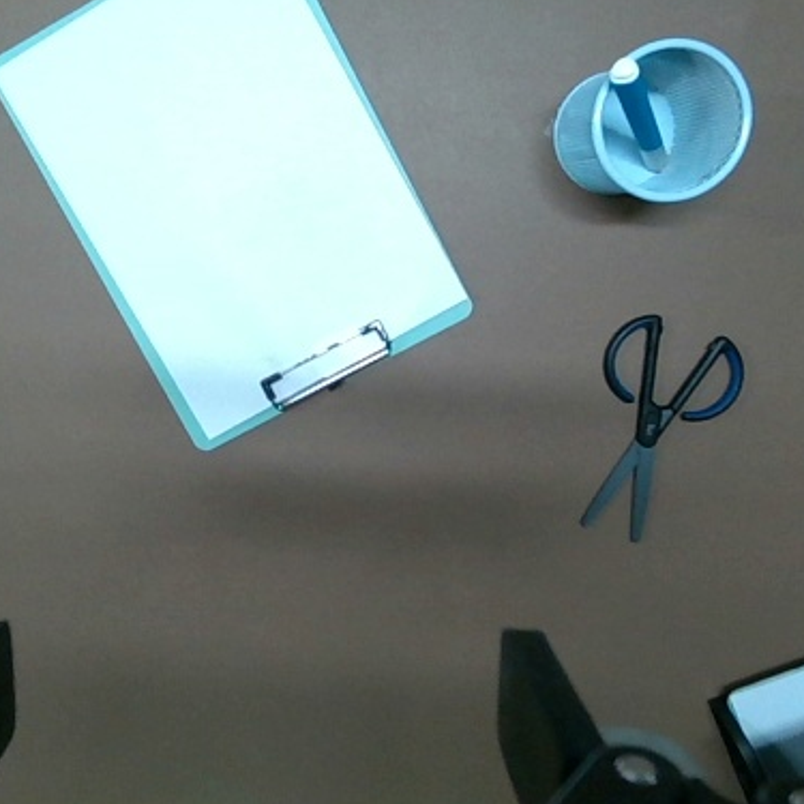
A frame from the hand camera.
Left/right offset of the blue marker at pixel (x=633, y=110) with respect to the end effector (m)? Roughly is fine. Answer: right: 0.20 metres
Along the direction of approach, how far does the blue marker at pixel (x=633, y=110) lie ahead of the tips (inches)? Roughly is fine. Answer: 13 inches
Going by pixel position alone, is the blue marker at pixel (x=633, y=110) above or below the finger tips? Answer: above
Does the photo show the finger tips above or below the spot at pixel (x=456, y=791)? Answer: above
